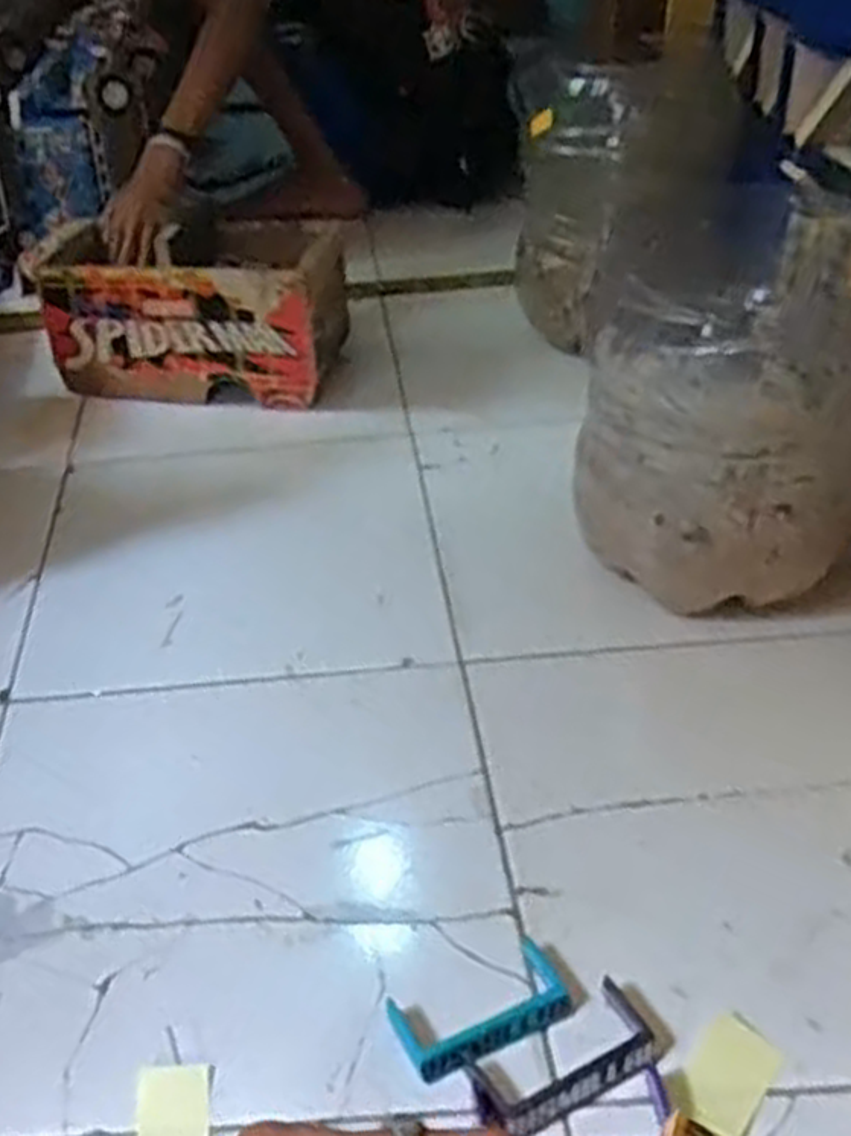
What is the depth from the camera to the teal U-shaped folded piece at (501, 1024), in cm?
72.7
